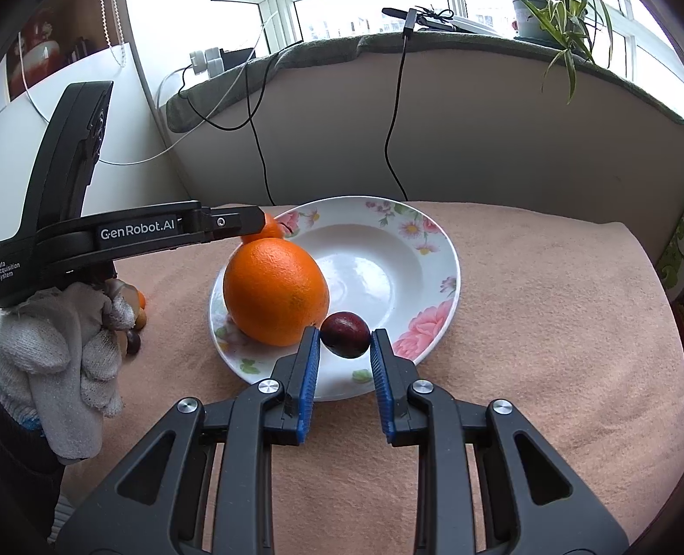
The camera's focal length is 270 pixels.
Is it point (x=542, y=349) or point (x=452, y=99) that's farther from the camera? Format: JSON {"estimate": "point (x=452, y=99)"}
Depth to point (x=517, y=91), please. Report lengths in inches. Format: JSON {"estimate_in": 9.3}
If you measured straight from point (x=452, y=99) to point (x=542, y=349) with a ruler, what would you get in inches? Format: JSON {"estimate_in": 12.7}
